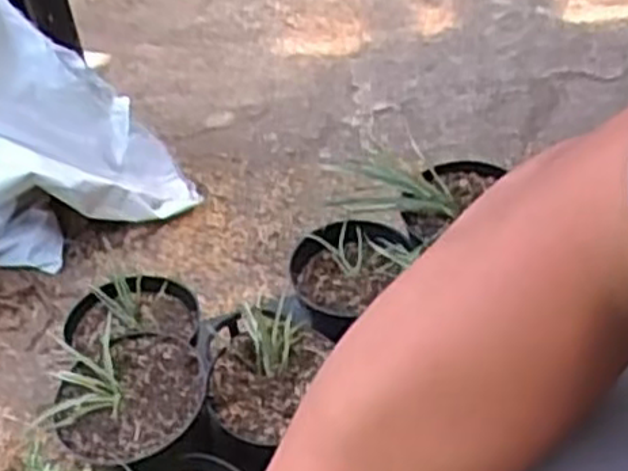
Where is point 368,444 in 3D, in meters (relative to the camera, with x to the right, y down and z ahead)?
(0.019, 0.073, 0.302)

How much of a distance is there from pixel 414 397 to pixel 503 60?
0.994 m

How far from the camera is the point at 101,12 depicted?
1.479 meters

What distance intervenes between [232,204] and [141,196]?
11.5cm

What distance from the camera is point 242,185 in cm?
113.3

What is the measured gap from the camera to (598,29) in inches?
48.91

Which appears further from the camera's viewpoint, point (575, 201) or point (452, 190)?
point (452, 190)

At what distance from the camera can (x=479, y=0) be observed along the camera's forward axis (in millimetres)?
1336

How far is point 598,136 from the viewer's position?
0.292 metres

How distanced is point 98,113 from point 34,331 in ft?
0.843

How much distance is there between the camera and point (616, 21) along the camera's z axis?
4.114 ft

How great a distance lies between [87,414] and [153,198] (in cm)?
42.7

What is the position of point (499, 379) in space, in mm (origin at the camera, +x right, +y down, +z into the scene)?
(60, 47, 282)

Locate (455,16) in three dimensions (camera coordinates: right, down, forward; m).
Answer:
(0.205, -0.312, 1.320)

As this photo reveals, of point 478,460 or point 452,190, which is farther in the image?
point 452,190

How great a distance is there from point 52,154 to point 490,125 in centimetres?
53.2

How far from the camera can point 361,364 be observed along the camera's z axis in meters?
0.307

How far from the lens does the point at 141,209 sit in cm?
105.0

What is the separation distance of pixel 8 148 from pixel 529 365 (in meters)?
0.847

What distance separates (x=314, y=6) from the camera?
1440mm
